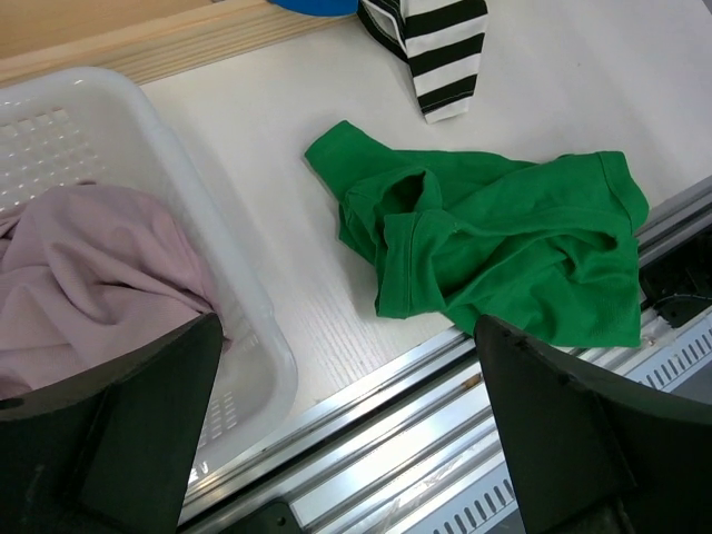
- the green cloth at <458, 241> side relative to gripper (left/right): Right
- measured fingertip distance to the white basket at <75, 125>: 10.7 in
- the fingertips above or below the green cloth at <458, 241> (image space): Below
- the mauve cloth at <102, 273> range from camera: 10.1 in
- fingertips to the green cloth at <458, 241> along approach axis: 7.1 in
